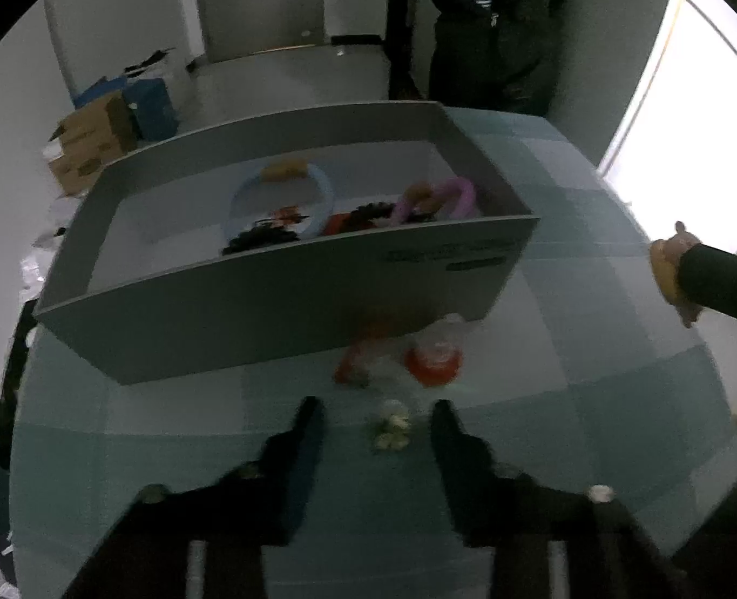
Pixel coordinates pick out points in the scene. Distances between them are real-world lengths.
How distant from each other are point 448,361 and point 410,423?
2.8 cm

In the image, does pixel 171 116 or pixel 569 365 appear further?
pixel 171 116

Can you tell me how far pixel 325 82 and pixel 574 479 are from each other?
1699mm

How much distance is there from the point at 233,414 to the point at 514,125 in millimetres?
324

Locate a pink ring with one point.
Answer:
[457, 197]

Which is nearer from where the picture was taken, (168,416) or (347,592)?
(347,592)

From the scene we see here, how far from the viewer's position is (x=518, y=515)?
0.06 m

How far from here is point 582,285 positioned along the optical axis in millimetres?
158

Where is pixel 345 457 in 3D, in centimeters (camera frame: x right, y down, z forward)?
(-0.9, 5.6, 11.0)

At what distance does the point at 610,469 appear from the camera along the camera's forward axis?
0.10 meters

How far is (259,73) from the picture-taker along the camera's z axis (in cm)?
148.8

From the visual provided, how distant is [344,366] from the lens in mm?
115

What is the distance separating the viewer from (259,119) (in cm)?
13.6

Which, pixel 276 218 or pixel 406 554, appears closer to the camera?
pixel 406 554

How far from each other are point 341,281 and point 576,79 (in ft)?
1.63

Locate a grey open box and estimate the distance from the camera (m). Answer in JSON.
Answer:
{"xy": [279, 289], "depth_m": 0.096}

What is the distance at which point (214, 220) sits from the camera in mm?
170

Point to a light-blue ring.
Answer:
(327, 195)

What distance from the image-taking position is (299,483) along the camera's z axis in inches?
3.19

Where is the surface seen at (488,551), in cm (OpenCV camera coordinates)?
(4.3, 8.9, 8.8)
